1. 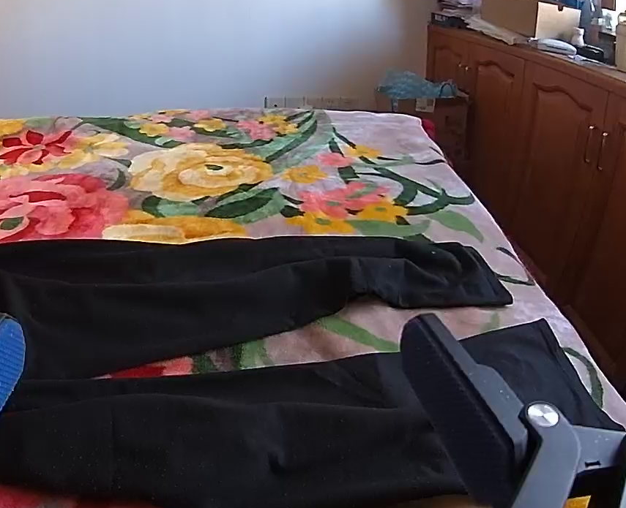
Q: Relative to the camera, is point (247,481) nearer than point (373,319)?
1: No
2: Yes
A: 2
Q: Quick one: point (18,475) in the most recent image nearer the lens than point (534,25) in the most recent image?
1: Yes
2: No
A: 1
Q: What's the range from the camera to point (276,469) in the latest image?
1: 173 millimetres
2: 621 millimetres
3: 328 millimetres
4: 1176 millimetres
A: 3
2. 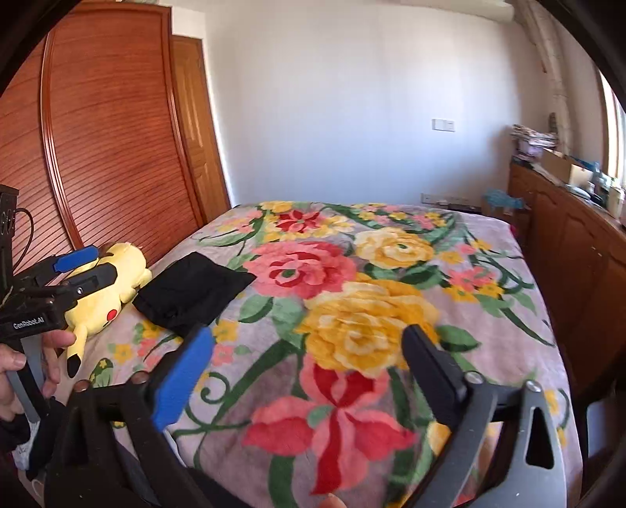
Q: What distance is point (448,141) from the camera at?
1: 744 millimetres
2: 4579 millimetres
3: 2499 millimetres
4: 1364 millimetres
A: 4
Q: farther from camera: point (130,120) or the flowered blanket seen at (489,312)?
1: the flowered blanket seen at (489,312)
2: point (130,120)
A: 2
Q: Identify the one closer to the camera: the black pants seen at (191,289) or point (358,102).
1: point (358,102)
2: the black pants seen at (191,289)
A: 2
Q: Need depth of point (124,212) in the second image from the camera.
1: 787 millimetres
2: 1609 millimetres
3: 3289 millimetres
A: 1
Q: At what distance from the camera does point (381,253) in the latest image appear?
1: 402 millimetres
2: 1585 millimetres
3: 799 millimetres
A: 3
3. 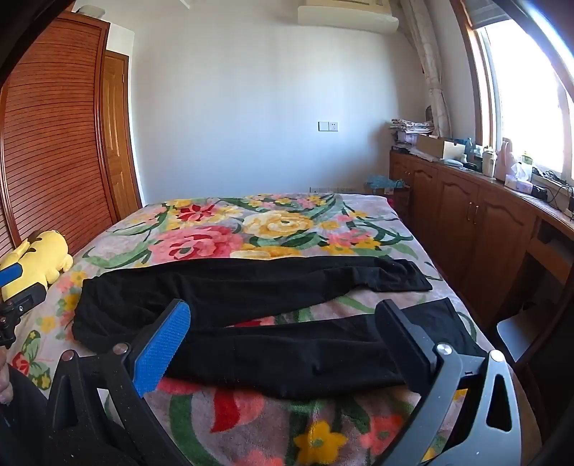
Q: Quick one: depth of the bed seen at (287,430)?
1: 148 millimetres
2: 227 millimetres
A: 2
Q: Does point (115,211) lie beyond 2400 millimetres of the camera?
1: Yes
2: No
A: 2
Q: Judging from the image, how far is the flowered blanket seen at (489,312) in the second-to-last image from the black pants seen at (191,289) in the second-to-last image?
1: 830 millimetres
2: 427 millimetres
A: 1
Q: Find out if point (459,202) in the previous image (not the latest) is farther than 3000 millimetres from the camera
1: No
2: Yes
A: 1
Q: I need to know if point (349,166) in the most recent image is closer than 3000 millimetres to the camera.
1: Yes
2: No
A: 1
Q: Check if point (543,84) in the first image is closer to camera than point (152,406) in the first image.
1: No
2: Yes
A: 1
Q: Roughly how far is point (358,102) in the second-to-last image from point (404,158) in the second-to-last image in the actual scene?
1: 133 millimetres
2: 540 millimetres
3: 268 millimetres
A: 2
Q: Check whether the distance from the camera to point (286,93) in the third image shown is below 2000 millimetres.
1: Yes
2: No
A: 1
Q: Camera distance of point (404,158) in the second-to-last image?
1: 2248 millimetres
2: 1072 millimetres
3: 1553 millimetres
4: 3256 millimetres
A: 3
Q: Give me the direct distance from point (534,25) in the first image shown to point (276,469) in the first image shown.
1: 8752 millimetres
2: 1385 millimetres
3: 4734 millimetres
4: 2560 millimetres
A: 2
